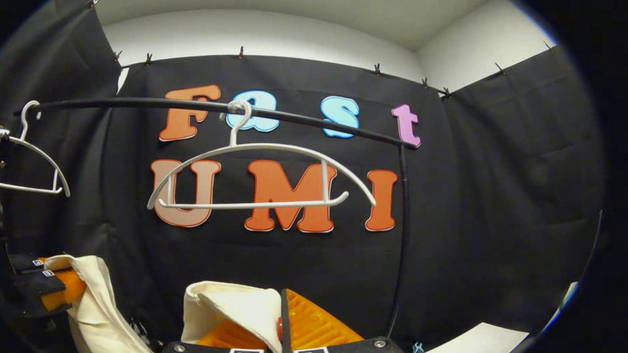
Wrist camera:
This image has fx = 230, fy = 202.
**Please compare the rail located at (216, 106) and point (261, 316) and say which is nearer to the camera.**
Point (261, 316)

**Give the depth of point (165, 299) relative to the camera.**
31.1 inches

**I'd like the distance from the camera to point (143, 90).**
34.1 inches

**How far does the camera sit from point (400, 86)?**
47.4 inches

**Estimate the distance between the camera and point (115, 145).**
30.0 inches

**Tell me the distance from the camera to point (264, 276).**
34.7 inches

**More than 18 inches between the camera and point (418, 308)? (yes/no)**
Yes

